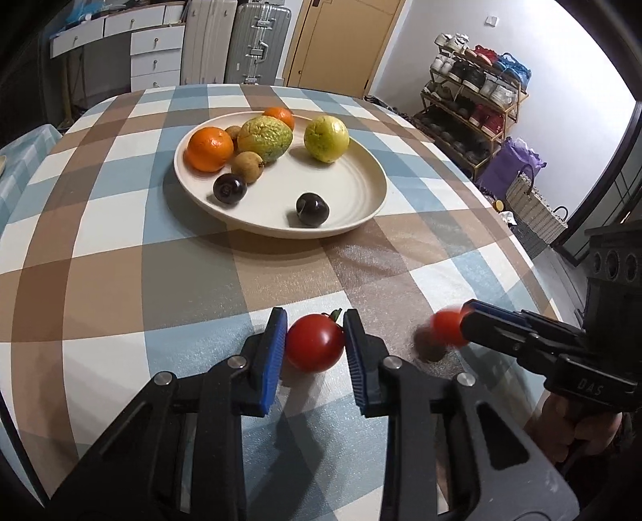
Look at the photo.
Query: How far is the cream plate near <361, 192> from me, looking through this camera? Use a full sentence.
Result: The camera is separated from the cream plate near <361, 192> by 0.235 metres.
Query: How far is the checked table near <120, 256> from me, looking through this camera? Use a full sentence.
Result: The camera is separated from the checked table near <120, 256> by 0.132 metres.
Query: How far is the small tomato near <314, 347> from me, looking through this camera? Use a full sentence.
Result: The camera is separated from the small tomato near <314, 347> by 0.111 metres.
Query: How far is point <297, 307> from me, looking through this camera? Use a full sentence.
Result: The camera is separated from point <297, 307> by 0.149 metres.
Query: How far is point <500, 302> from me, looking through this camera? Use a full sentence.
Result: The camera is separated from point <500, 302> by 0.205 metres.
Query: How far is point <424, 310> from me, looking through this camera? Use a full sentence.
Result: The camera is separated from point <424, 310> by 0.173 metres.
